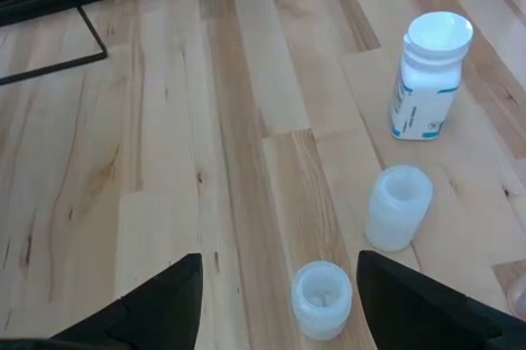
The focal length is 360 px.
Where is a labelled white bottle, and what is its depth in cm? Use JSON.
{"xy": [440, 33], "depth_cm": 23.1}
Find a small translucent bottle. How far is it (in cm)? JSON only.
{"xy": [400, 200], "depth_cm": 20.5}
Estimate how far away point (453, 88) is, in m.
0.242
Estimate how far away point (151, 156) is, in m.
0.332
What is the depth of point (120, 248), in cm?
29.0
